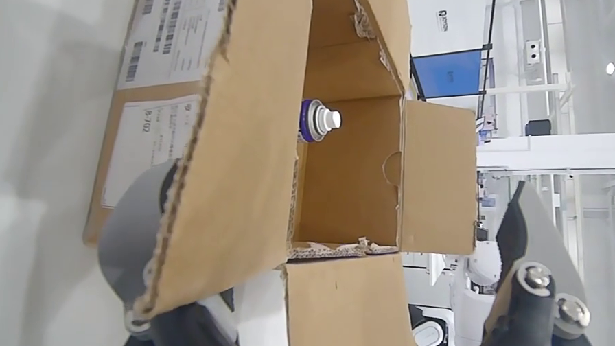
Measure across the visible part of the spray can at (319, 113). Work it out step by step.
Real size: about 4.1 cm
Endpoints: (318, 100), (321, 139)
Apparent size = sqrt((321 - 318)^2 + (139 - 100)^2) = 39 px
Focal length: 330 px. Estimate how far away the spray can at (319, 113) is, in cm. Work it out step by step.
Depth = focal length * real size / apparent size = 330 * 4.1 / 39 = 34.7 cm
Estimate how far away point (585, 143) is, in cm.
511.8
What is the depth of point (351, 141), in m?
0.495
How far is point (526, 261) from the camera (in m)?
0.086
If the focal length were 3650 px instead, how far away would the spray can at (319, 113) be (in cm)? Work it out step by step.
Depth = focal length * real size / apparent size = 3650 * 4.1 / 39 = 383.7 cm
